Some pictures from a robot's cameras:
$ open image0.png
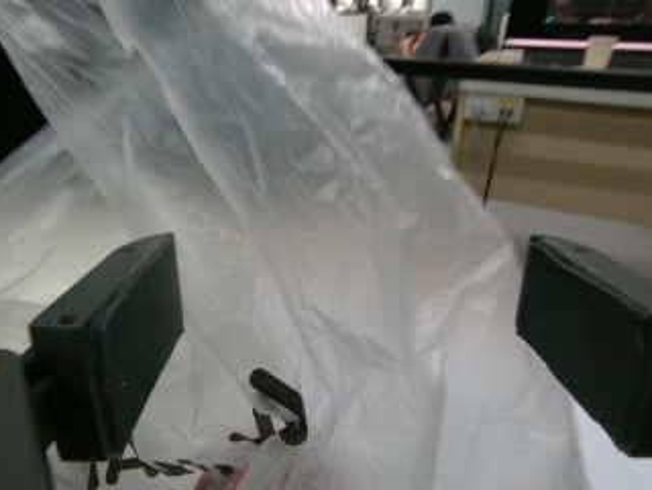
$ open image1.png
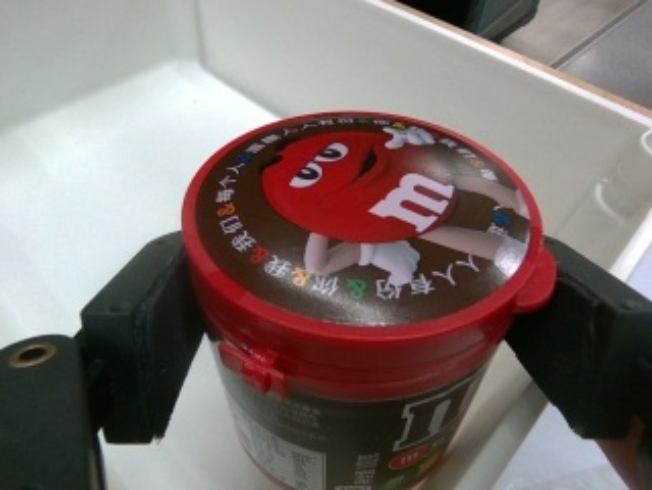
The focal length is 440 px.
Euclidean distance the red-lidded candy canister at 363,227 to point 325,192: 1 cm.
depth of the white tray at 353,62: 21 cm.
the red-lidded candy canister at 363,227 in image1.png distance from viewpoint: 7 cm.
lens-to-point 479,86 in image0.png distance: 132 cm.
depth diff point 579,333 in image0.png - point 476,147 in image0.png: -133 cm.
